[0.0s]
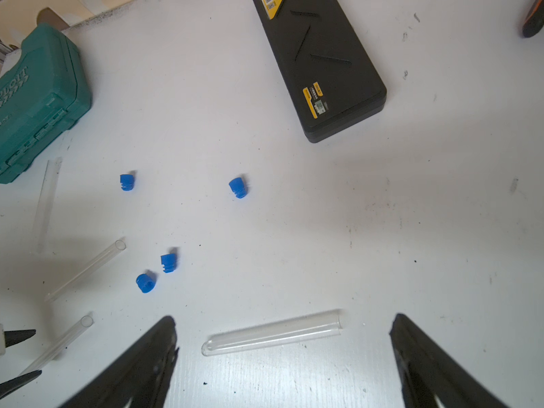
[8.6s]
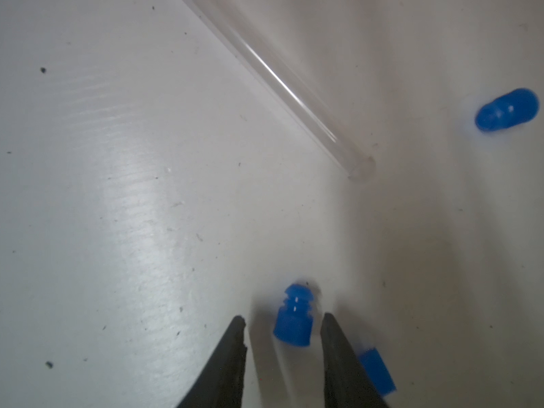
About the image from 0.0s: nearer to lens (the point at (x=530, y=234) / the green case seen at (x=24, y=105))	The point at (x=530, y=234).
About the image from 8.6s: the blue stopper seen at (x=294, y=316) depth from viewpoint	9.9 cm.
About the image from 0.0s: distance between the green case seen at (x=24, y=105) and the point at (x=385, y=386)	62.1 cm.
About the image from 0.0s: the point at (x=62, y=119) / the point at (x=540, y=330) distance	66.2 cm.
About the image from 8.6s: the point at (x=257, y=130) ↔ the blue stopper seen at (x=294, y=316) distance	8.2 cm.
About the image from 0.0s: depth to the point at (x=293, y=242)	25.1 cm.
